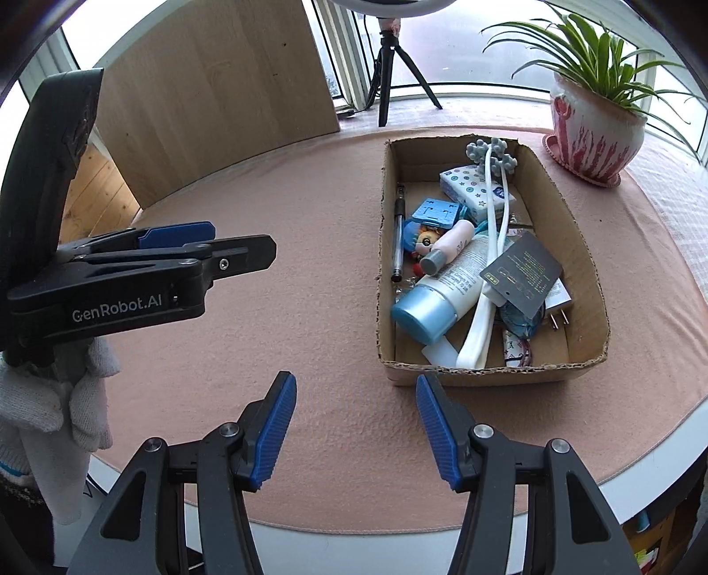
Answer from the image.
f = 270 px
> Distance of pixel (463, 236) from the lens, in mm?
Roughly 212 mm.
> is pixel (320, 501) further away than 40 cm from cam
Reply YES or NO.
NO.
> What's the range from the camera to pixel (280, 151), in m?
Around 0.455 m.
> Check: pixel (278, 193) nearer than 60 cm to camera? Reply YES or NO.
YES.
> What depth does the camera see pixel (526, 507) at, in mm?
That's 138 mm.
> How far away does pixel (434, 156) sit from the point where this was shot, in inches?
That's 11.0 in.
